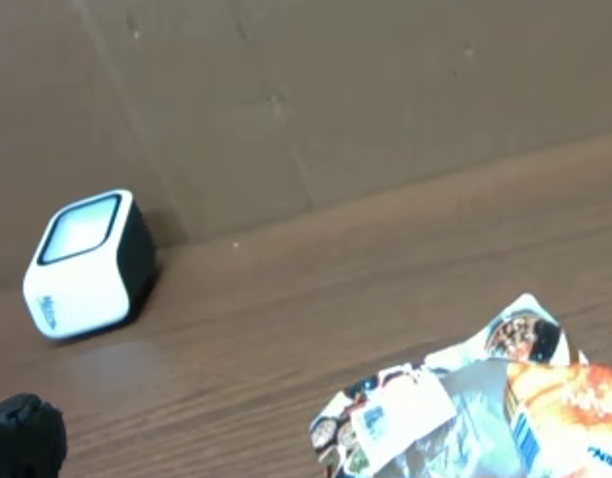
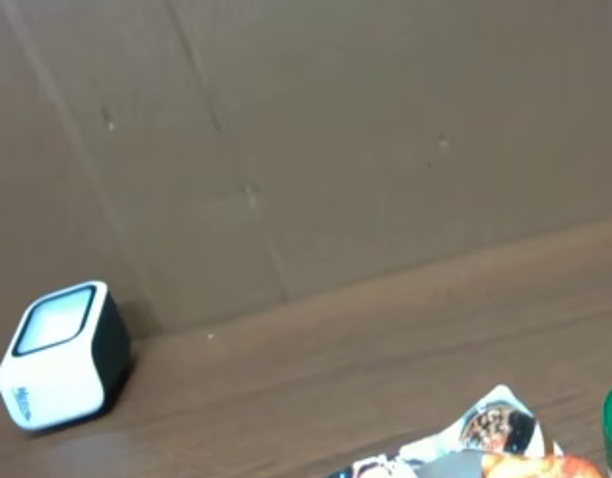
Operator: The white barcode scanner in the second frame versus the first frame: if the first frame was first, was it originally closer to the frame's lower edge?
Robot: no
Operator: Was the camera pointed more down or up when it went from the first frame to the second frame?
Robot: up
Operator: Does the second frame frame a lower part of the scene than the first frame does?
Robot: no
